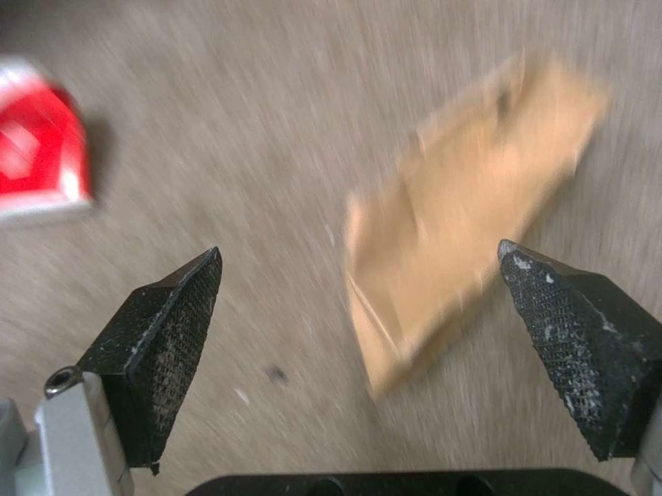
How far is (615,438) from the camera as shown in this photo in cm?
7.7

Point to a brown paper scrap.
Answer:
(454,207)

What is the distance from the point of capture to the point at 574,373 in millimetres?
90

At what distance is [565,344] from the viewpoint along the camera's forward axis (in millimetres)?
93

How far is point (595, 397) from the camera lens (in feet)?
0.27

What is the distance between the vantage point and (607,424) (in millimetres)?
79
